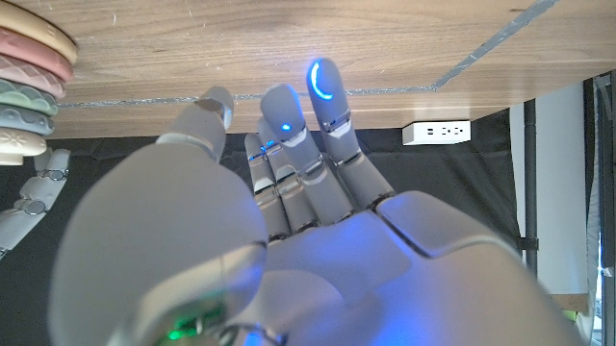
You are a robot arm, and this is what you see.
The z-distance from the camera to point (460, 69) is 0.28m.
The z-distance from the camera to point (474, 157) is 0.57m.
The z-distance from the camera to point (53, 35) is 0.19m.
The z-distance from the camera to point (425, 163) is 0.59m.
The z-distance from the camera to point (175, 69) is 0.27m.
The z-distance from the camera to point (503, 220) is 0.54m.
Point (410, 75) lies at roughly 0.30m from the camera.
As the crow flies, point (503, 220) to point (175, 69) is 0.74m.
